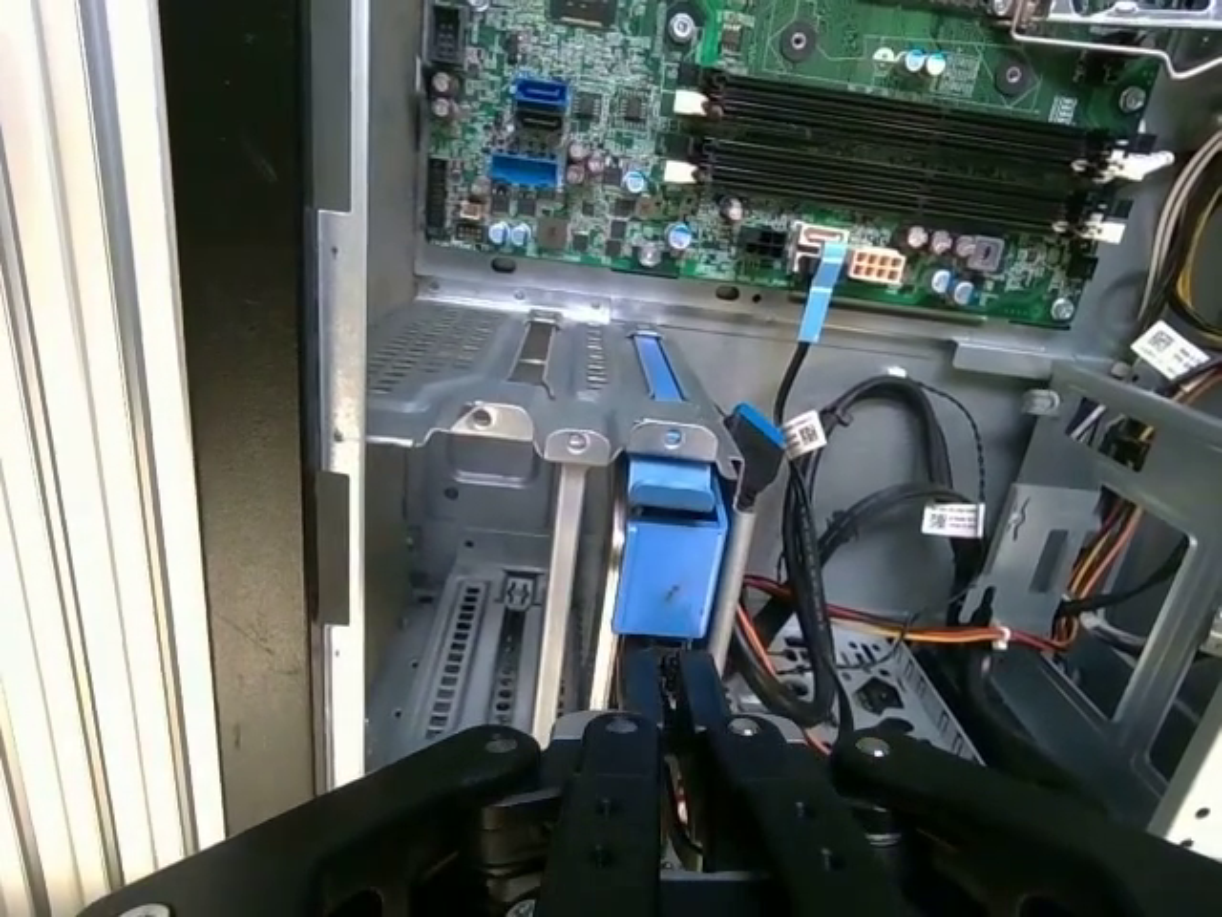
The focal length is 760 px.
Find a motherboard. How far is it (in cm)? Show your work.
Position in the image: (680, 138)
Edges: (427, 109), (1114, 171)
Span in the image = sqrt((1114 - 427)**2 + (171 - 109)**2) = 690 px
Actual span ~ 23.4 cm
Distance from the camera = focal length * actual span / span in the image = 760 * 23.4 / 690 = 25.8 cm
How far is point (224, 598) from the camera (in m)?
0.139
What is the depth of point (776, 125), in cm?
25.5
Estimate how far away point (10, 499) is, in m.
0.129
